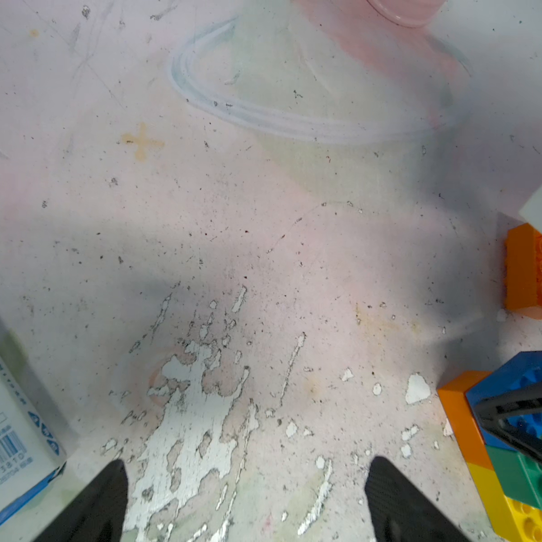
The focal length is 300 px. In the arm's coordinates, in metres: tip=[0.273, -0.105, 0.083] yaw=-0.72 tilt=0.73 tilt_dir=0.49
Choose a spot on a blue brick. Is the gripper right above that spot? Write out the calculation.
Blue brick: at (514, 375)
Going straight down, the gripper lands at: (207, 417)
Gap right in the picture ≈ 0.178 m
Gap up in the picture ≈ 0.019 m
Picture right, in the arm's axes = (cos(yaw), sin(yaw)) = (cos(-0.72), sin(-0.72)) = (0.752, -0.659)
Picture up, in the arm's axes = (-sin(yaw), cos(yaw)) = (0.659, 0.752)
Move = gap right × picture right + gap up × picture up = 0.178 × (0.752, -0.659) + 0.019 × (0.659, 0.752) = (0.146, -0.103) m
Target = tip + move = (0.273, -0.105) + (0.146, -0.103) = (0.419, -0.208) m
Length of the move = √(0.146² + (-0.103)²) = 0.179 m
Lined up (within 0.02 m)? 0.179 ≥ 0.02, so no
